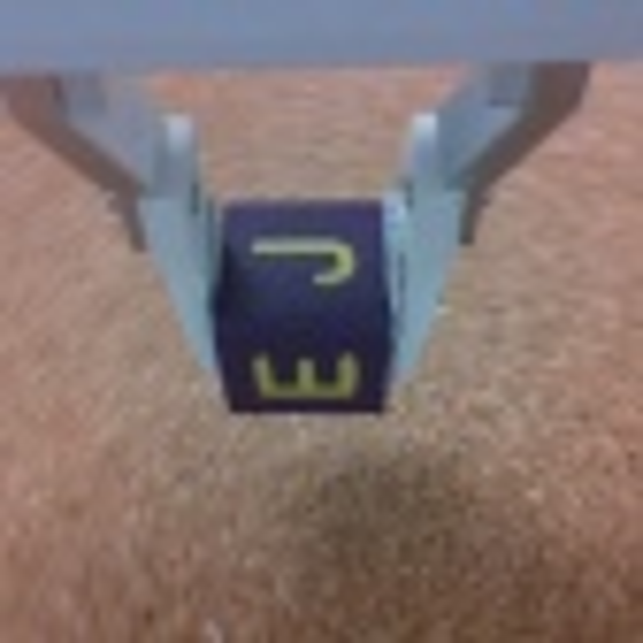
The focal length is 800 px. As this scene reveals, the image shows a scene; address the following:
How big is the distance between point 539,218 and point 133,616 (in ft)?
0.601

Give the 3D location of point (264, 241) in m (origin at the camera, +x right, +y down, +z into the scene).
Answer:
(-0.014, -0.018, 0.179)

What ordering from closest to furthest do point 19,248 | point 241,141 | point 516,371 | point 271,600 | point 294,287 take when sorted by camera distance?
point 294,287 → point 271,600 → point 516,371 → point 19,248 → point 241,141

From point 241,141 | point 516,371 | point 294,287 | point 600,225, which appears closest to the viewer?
point 294,287

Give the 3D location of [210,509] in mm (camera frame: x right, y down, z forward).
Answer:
(-34, 54, 231)

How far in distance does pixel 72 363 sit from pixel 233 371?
0.108m

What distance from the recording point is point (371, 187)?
0.303 meters

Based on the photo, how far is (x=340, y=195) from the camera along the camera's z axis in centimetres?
30.2

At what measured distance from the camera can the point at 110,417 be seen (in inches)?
10.00

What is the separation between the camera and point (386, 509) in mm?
225

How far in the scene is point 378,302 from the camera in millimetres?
168

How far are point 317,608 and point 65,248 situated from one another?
16.6cm

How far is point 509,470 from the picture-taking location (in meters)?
0.228

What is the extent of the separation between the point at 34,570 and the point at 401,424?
111mm

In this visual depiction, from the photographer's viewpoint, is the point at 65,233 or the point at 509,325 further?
the point at 65,233

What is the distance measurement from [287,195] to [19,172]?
0.113 meters

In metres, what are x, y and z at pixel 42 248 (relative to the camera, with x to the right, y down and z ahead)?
(-0.107, -0.028, 0.302)

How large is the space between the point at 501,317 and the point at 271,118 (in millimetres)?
137

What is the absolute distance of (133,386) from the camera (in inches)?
10.23

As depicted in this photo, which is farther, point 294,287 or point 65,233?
point 65,233

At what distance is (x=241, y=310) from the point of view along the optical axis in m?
0.169

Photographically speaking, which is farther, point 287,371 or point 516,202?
point 516,202

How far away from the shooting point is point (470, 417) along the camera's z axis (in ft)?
0.786
